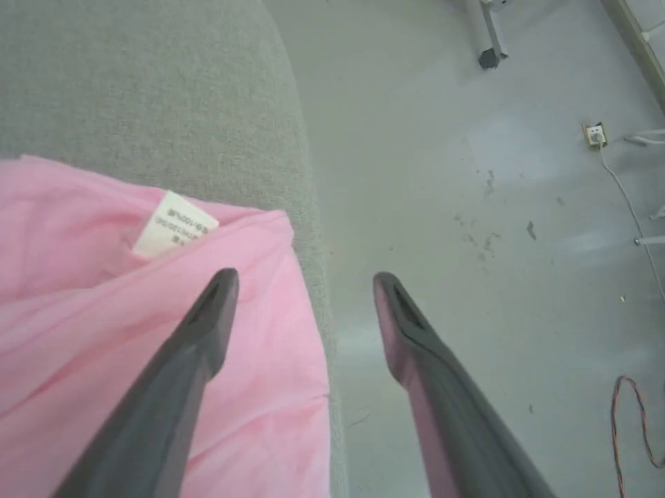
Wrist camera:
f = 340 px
> Which one is more in the foreground, pixel <224, 45> or pixel <179, 117>? Answer in a sentence.
Of pixel <224, 45> and pixel <179, 117>, nearest the camera position is pixel <179, 117>.
> Which is the closer of the two, pixel <194, 102> or pixel <32, 108>? Answer in a sentence.
Measured from the camera, the closer of pixel <194, 102> and pixel <32, 108> is pixel <32, 108>.
> Give me the direct distance from pixel <194, 102> to pixel <32, 108>. Answer in a sentence.
The actual distance between pixel <194, 102> and pixel <32, 108> is close to 7.5 cm.
> Compared with pixel <219, 135>, is pixel <46, 152> closer to the camera?
Yes.
> What is the depth value of pixel <106, 229>? Answer in a sentence.
The camera's distance to pixel <106, 229> comes out to 14.1 cm.
> What is the Euclidean distance between pixel <46, 152> and pixel <106, 229>? Answer in a sentence.
From pixel <46, 152> to pixel <106, 229> it is 4.0 cm.
